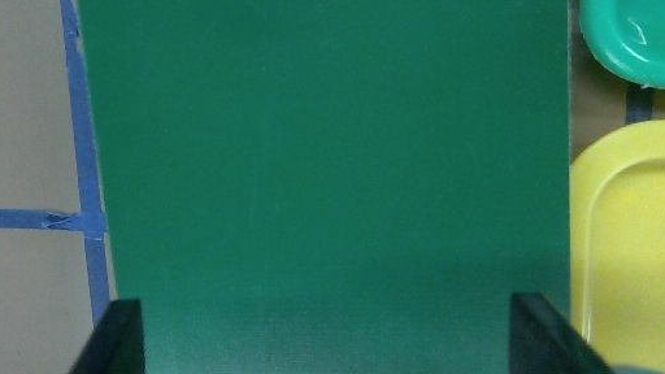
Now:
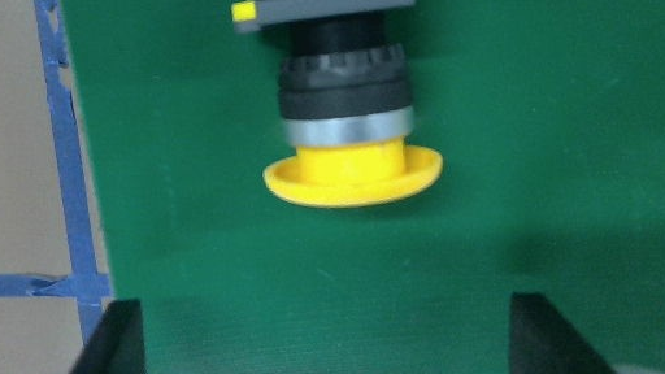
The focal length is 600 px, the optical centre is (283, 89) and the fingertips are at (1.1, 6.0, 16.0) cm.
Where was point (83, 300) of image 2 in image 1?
[89, 234]
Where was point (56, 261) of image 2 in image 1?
[68, 199]
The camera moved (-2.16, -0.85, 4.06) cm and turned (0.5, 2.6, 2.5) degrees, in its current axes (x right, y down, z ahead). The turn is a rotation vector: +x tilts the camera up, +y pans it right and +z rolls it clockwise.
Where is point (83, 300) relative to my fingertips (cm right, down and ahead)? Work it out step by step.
Match in image 1: (89, 234)
Lens distortion: small
With the camera's turn undone = (89, 234) rotated by (-0.5, -2.6, -2.5) degrees = (65, 251)
Disparity in y = 251 - 300 = -49 px
Pixels from centre = 251 - 89 = 162 px
Depth = (focal length · move down - pixels from centre · move ahead) / disparity = (600 · (-0.85) - 162 · 4.06) / (-49) = (-510 - 657.72) / (-49) = -1167.72 / (-49) = 23.8 cm
Right of the camera = (x - centre x) · depth / focal length = (83 - 283) · 23.8 / 600 = -7.9 cm
Down from the camera = (y - centre y) · depth / focal length = (300 - 89) · 23.8 / 600 = 8.4 cm
Offset = (right, down, depth) - fingertips = (-7.9, 8.4, 23.8) - (1.1, 6.0, 16.0) = (-9.0, 2.4, 7.8) cm
Would closing now pinch that exact spot? no
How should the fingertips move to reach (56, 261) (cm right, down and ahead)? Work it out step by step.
Match in image 1: (68, 199)
Lens distortion: small
With the camera's turn undone = (68, 199) rotated by (-0.5, -2.6, -2.5) degrees = (42, 216)
Disparity in y = 216 - 261 = -45 px
Pixels from centre = 216 - 89 = 127 px
Depth = (focal length · move down - pixels from centre · move ahead) / disparity = (600 · (-0.85) - 127 · 4.06) / (-45) = (-510 - 515.62) / (-45) = -1025.62 / (-45) = 22.8 cm
Right of the camera = (x - centre x) · depth / focal length = (56 - 283) · 22.8 / 600 = -8.6 cm
Down from the camera = (y - centre y) · depth / focal length = (261 - 89) · 22.8 / 600 = 6.5 cm
Offset = (right, down, depth) - fingertips = (-8.6, 6.5, 22.8) - (1.1, 6.0, 16.0) = (-9.7, 0.5, 6.8) cm
Would closing now pinch that exact spot? no
